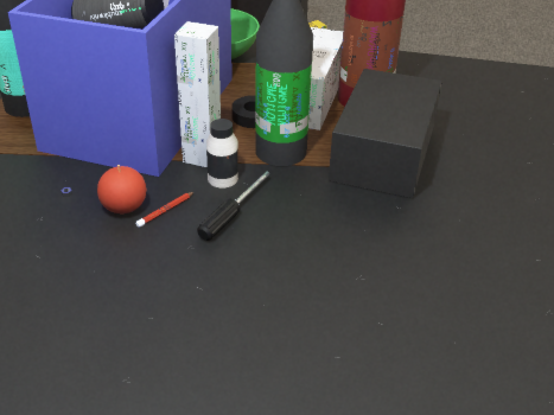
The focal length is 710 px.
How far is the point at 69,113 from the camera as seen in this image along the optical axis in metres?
0.97

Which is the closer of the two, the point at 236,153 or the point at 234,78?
the point at 236,153

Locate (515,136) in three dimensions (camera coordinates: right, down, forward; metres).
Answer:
(0.359, -0.108, 1.098)

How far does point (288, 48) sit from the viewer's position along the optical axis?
906mm

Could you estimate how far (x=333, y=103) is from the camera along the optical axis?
1.16 meters

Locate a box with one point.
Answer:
(197, 87)

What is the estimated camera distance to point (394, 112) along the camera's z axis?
3.243 ft

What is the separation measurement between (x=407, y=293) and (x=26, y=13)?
0.59 metres

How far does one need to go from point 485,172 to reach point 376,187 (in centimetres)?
16.7

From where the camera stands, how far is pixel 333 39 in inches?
45.13

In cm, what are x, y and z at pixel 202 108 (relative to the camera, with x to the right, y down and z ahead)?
(-10.2, -13.5, 95.3)

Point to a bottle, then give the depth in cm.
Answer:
[284, 69], 92.4 cm

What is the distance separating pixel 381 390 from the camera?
0.73 meters

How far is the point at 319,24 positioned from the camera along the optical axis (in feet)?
4.05

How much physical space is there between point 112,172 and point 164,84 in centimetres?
14.1

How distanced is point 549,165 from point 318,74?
0.35 metres

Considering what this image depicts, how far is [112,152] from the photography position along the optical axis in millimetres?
994
